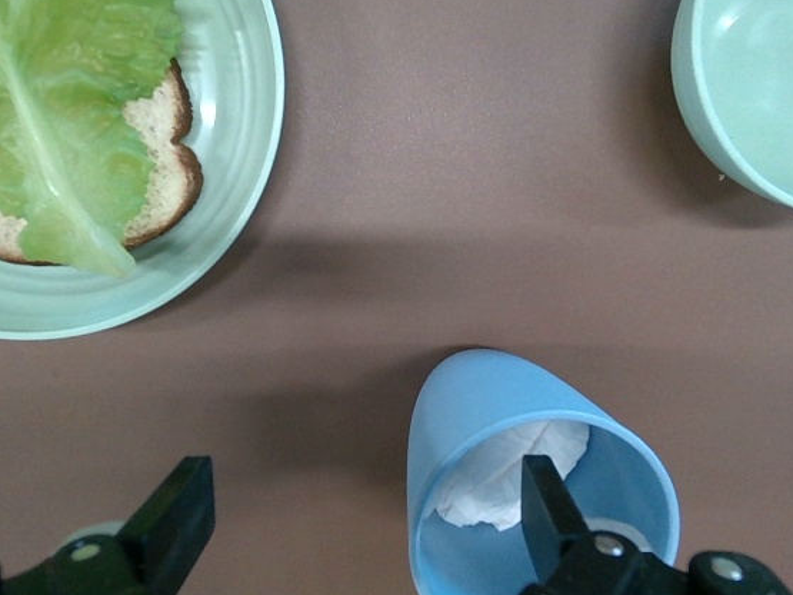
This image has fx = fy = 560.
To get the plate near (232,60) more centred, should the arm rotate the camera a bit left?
yes
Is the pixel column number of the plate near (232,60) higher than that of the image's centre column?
no
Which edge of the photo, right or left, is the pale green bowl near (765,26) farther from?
left
